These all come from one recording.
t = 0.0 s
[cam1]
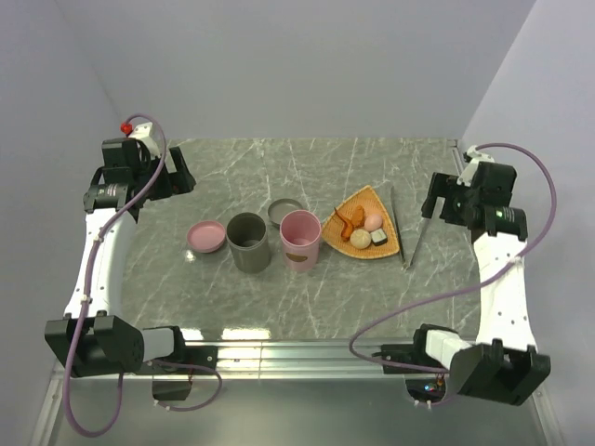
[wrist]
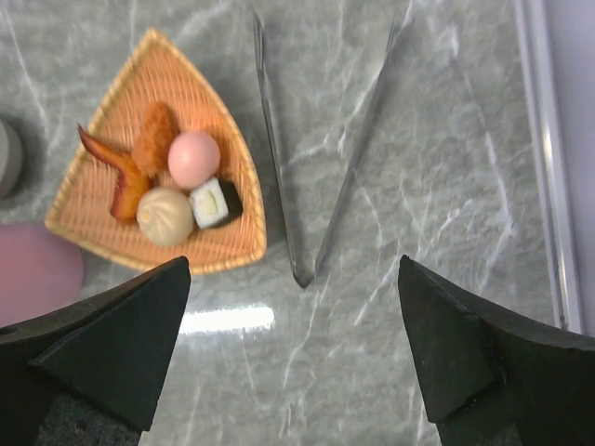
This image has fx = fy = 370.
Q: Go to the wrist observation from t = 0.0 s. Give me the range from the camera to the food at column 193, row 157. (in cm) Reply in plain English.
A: 33.5 cm or so.
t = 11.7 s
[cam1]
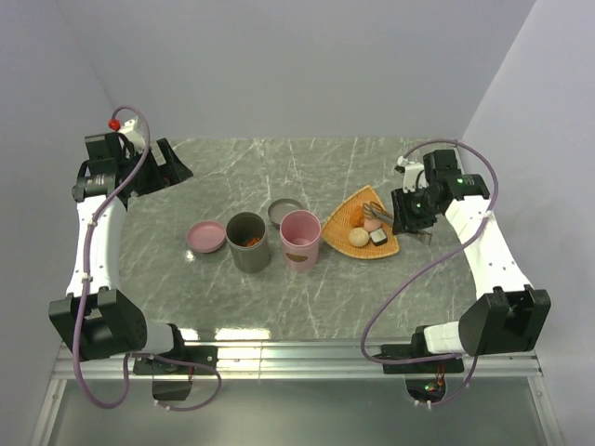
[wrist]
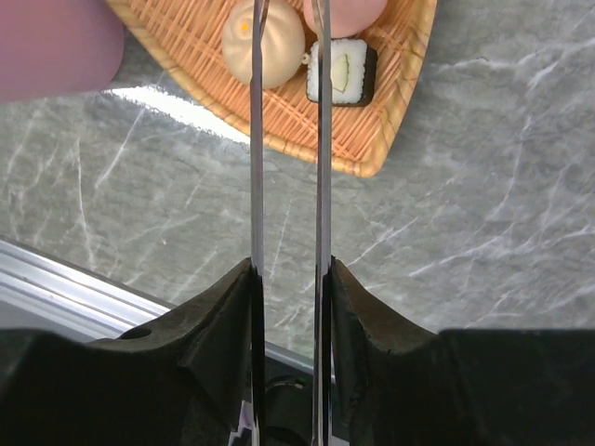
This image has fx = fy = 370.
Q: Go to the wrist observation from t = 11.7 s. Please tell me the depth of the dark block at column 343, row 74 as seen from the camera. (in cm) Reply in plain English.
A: 23.8 cm.
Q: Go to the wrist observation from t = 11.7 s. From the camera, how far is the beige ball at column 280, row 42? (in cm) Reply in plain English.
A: Looks like 23.1 cm.
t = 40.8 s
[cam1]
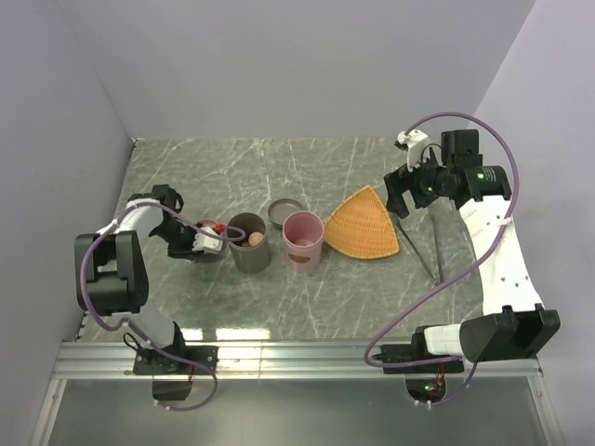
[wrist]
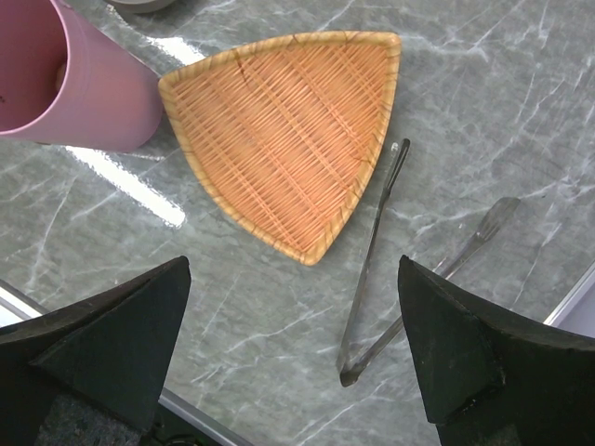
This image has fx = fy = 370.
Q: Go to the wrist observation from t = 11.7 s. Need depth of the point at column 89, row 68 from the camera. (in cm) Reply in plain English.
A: Close to 27.2 cm.
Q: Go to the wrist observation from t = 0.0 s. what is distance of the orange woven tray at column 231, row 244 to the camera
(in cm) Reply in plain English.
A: 36.2 cm, roughly.
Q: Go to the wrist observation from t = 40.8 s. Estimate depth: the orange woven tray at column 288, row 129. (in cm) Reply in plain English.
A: 38.2 cm, roughly.
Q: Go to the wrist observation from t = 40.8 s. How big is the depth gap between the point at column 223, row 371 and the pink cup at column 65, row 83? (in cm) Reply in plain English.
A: I'd say 18.6 cm.
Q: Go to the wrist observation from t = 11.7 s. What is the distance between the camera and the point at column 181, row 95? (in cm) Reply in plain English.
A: Roughly 30.2 cm.
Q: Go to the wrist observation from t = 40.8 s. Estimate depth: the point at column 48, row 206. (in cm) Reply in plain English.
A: About 39.6 cm.
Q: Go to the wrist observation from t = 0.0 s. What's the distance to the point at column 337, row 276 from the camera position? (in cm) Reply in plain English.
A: Estimated at 37.4 cm.
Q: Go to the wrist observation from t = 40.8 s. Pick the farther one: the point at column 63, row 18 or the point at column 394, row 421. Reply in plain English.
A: The point at column 394, row 421 is the farther one.
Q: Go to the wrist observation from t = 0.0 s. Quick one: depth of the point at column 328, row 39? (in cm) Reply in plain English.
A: About 36.5 cm from the camera.
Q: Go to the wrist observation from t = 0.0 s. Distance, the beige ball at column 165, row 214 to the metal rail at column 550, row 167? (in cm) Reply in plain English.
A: approx 36.8 cm
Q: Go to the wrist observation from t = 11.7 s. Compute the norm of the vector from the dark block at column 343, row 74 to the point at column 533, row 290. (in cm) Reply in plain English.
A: Straight line: 25.0 cm.
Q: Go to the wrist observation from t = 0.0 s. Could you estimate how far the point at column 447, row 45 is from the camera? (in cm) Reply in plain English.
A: About 35.1 cm from the camera.
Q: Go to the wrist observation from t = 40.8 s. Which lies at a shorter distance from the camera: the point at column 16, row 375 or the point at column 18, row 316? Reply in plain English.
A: The nearer one is the point at column 16, row 375.
